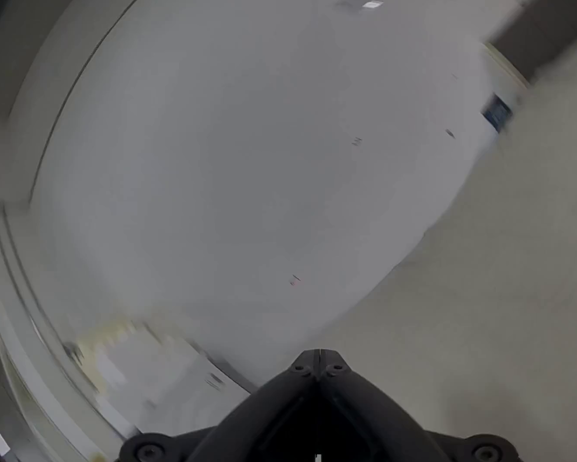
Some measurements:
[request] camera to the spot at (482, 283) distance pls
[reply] about 40.2 centimetres
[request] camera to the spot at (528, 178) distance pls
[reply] about 41.8 centimetres
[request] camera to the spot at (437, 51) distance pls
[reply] about 88.3 centimetres
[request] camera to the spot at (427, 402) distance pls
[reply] about 31.0 centimetres
